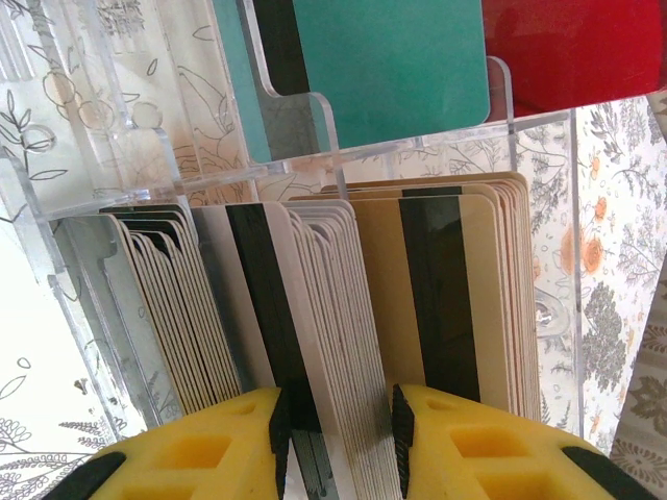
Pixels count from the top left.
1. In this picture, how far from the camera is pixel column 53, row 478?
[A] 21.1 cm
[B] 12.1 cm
B
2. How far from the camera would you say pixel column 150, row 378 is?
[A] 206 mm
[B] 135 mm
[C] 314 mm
B
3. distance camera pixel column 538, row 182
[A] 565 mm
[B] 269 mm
B
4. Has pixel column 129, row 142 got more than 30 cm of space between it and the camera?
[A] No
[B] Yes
A
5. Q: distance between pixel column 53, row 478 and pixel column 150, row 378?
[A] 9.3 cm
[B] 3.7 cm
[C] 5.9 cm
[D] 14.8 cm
B
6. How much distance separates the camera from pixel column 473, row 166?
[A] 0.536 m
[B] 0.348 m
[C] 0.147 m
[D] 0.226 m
D
